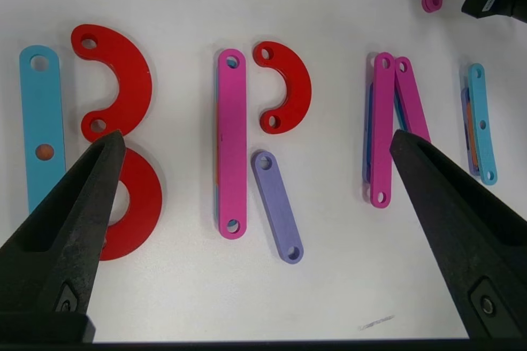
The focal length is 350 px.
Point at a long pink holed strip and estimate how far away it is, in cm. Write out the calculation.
Position in the image: (233, 161)
Edges: (232, 49), (232, 238)
Span in pixels = 238 - 49 = 189 px
Real span ≈ 13.0 cm
Distance from the camera = focal length * real span / span in pixels = 350 * 13.0 / 189 = 24.1 cm
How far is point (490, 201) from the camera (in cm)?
8.5
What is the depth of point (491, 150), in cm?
33.8
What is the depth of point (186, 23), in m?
0.239
